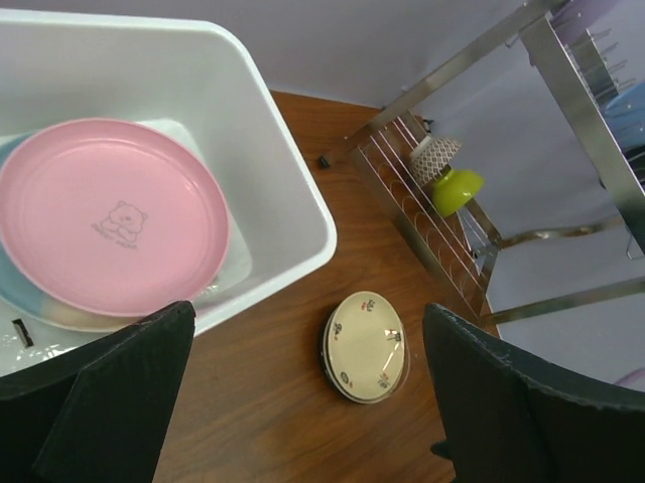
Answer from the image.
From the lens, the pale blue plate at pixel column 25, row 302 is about 12 inches away.
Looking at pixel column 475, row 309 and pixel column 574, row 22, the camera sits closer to pixel column 574, row 22.
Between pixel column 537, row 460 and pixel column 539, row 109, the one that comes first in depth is pixel column 537, row 460.
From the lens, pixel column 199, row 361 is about 18 inches away.
